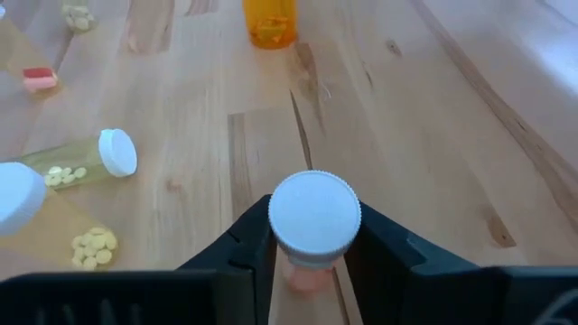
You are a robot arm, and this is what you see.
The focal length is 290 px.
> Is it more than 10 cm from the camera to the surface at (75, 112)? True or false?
True.
